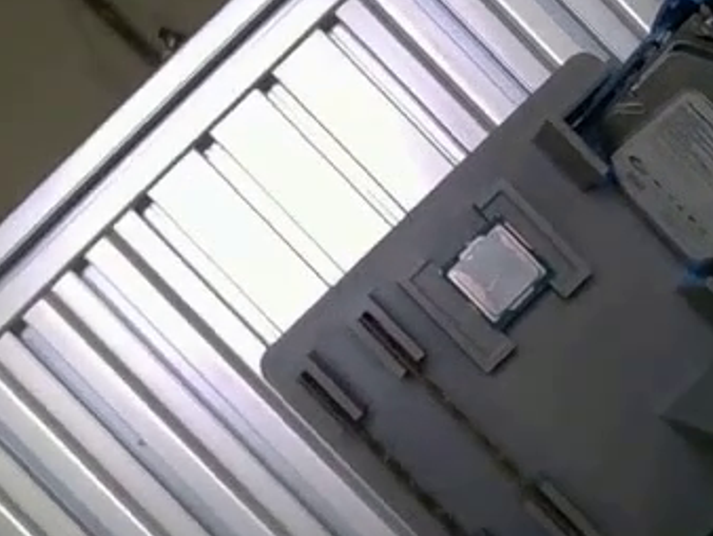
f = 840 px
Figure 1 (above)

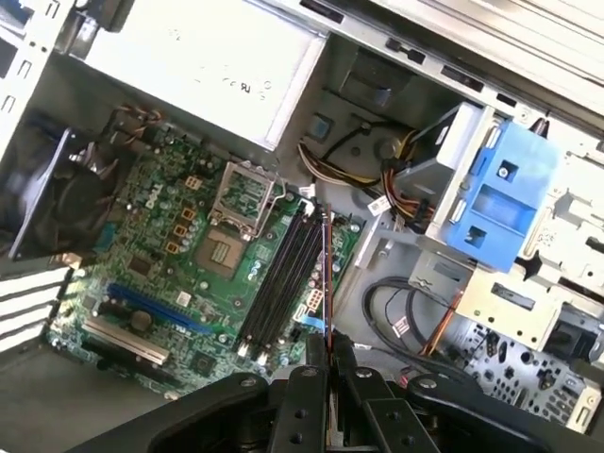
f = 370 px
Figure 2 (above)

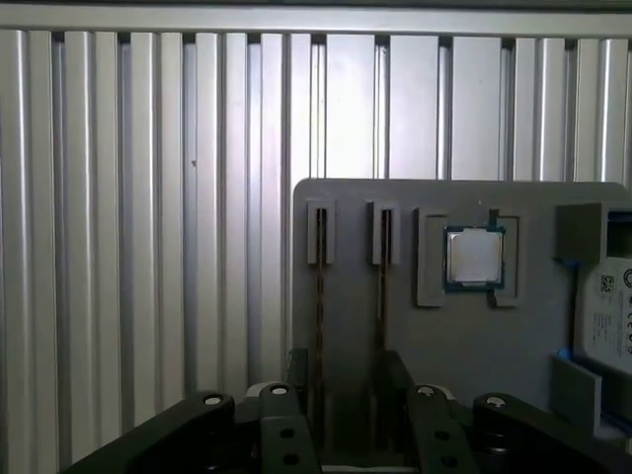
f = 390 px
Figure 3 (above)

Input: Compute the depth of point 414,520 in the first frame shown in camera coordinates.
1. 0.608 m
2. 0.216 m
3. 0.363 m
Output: 3
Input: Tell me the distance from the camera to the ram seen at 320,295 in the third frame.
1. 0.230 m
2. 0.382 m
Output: 1
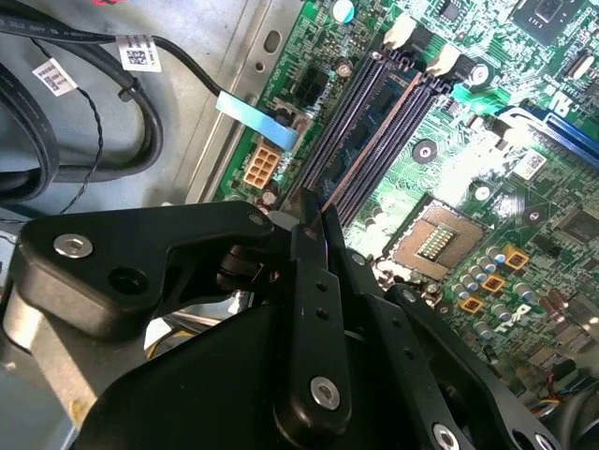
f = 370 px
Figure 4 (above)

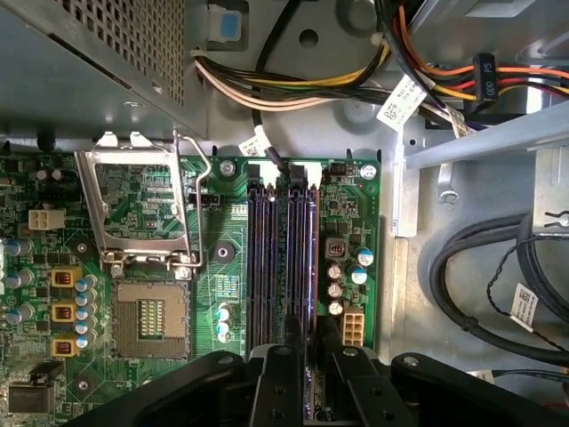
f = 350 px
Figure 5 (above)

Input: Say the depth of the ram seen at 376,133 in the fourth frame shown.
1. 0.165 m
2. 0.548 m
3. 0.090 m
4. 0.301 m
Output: 1
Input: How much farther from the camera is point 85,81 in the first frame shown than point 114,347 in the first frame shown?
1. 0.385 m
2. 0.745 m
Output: 2
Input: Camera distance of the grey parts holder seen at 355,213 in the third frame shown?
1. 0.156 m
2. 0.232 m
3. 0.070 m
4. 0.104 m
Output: 2
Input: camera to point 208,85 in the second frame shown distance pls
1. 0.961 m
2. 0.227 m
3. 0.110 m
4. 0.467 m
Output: 2
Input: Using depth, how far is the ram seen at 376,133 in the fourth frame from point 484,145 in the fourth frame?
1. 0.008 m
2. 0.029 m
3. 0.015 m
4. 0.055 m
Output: 4
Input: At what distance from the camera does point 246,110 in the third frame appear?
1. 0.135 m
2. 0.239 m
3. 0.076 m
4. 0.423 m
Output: 2
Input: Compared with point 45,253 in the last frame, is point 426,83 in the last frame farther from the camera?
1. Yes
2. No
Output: 2
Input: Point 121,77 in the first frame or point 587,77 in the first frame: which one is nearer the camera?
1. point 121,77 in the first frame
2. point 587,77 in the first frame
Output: 2
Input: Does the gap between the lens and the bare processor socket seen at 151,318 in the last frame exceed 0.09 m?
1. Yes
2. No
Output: 1
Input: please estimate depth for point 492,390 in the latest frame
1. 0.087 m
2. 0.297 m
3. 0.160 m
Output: 1
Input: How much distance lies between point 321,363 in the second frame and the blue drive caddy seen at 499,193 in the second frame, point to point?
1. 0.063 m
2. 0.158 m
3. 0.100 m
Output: 2
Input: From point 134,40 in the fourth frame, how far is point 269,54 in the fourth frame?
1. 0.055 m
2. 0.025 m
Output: 1
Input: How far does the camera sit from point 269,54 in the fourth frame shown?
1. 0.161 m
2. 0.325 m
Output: 1
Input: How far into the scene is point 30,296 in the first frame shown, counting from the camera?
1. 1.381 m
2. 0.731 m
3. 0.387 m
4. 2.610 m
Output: 3
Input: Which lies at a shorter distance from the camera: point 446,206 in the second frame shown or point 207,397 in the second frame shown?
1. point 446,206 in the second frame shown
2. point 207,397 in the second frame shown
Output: 2
